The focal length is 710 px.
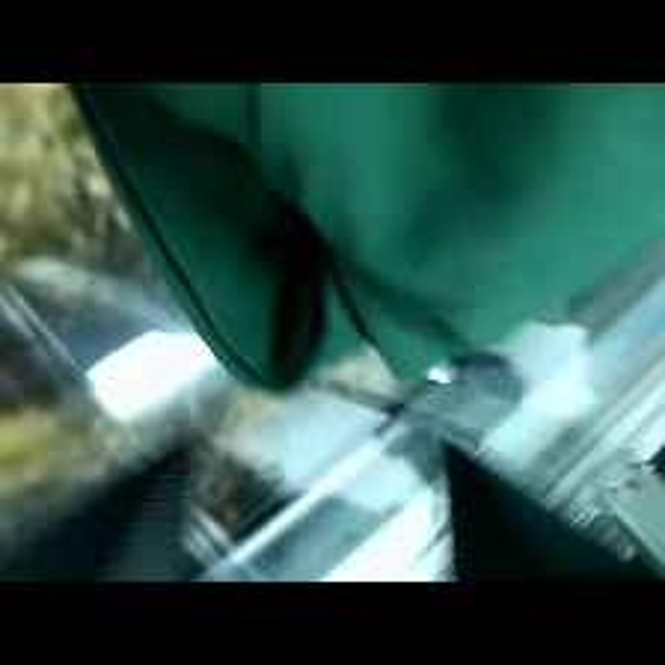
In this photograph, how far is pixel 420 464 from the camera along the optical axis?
0.276 m

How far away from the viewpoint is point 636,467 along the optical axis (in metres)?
0.369

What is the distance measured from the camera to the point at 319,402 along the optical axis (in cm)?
22.8

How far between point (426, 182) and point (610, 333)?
228 millimetres

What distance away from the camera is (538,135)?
0.108 m

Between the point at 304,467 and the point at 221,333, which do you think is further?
the point at 304,467

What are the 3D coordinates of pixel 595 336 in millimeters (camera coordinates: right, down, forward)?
(124, -3, 310)

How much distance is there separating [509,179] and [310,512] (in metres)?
0.163

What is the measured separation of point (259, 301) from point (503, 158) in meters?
0.071

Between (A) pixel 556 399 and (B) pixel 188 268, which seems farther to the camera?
(A) pixel 556 399

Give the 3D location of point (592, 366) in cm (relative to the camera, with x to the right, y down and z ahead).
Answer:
(12.9, 1.0, 32.5)

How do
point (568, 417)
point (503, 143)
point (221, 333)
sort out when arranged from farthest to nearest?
point (568, 417) > point (221, 333) > point (503, 143)

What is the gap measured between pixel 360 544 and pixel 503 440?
80 millimetres

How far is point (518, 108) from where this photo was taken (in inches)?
4.20

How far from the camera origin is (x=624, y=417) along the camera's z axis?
383mm

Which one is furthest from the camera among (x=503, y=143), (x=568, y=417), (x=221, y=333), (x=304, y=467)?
(x=568, y=417)

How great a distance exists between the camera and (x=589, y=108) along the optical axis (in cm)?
10.5

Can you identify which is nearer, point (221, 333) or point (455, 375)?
point (221, 333)

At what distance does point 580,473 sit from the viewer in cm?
36.9

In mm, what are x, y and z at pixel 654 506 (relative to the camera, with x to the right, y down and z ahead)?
(170, 80, 353)

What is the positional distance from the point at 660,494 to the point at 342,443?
0.666ft

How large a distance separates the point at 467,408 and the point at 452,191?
0.566ft

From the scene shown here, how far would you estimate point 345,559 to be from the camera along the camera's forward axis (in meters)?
0.265
